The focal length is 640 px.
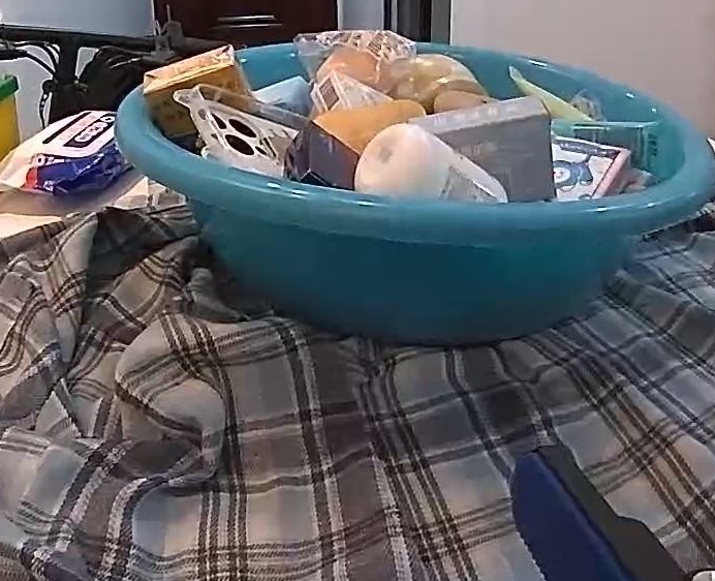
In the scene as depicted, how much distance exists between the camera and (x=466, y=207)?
216 millimetres

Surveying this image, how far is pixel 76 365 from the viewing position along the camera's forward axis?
0.932ft

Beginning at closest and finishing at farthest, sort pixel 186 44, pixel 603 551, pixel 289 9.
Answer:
pixel 603 551
pixel 186 44
pixel 289 9

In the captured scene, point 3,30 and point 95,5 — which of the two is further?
point 95,5

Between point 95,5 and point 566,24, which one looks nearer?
point 566,24

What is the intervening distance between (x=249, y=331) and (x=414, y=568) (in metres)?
0.115

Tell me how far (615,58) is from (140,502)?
1.715 m

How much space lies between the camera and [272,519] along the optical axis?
0.219 m

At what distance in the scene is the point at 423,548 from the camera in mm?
212

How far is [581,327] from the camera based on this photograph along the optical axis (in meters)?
0.332

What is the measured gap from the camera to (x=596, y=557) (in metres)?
0.085

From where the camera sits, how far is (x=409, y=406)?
276 millimetres

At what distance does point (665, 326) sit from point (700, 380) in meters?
0.048

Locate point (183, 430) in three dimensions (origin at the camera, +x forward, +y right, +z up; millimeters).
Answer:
(233, -65, -54)

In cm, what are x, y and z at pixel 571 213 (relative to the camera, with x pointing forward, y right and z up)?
(21.9, 7.8, 2.7)

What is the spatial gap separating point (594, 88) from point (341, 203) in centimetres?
29.6

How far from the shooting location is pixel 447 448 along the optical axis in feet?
0.837

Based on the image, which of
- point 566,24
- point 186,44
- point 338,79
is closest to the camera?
point 338,79

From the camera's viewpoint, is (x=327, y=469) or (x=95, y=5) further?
(x=95, y=5)

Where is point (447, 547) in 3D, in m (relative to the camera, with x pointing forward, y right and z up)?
(0.212, 0.035, -0.091)

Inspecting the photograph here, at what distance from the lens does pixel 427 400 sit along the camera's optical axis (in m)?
0.279

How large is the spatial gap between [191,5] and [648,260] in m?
3.928
